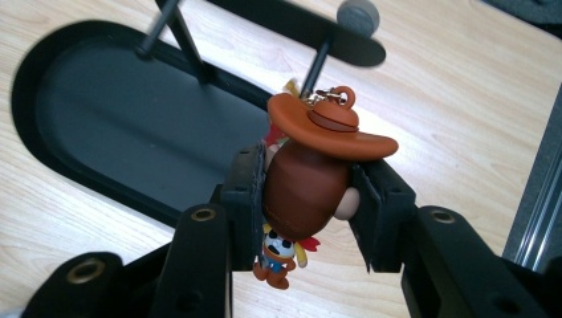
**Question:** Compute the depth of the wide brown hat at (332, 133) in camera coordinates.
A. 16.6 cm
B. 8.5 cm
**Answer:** B.

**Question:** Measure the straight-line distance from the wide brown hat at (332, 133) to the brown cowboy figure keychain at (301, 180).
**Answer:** 1.7 cm

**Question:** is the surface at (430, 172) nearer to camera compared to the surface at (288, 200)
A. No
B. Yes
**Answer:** A.

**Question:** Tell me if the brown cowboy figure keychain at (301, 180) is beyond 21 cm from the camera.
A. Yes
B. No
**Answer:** B.

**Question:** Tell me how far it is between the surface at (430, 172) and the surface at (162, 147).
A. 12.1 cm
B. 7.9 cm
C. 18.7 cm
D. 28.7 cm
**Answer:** D.

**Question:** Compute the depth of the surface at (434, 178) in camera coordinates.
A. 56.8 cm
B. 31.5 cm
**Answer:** B.

